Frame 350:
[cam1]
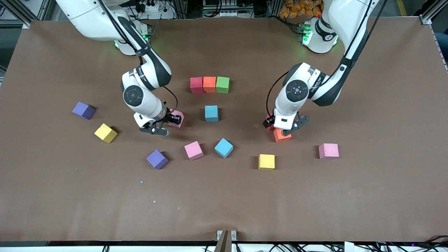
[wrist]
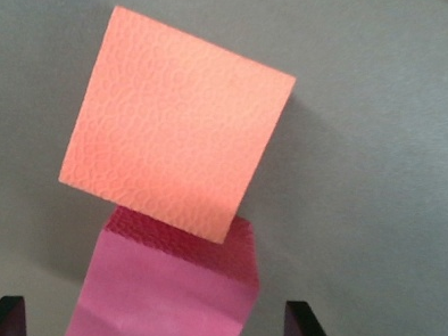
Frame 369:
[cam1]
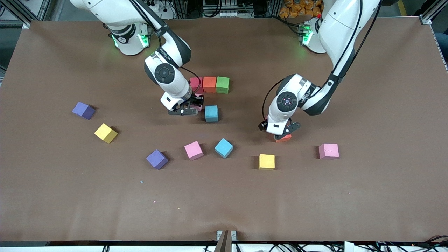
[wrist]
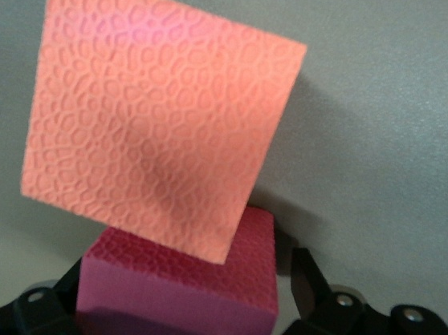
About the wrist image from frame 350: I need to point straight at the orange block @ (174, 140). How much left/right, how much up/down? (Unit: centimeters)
Right 0.8 centimeters, up 6.9 centimeters
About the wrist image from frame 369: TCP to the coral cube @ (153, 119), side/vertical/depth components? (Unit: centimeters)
Left 0.5 centimeters, up 7.6 centimeters, back 8.4 centimeters
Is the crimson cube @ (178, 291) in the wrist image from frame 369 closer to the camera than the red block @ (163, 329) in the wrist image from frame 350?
Yes
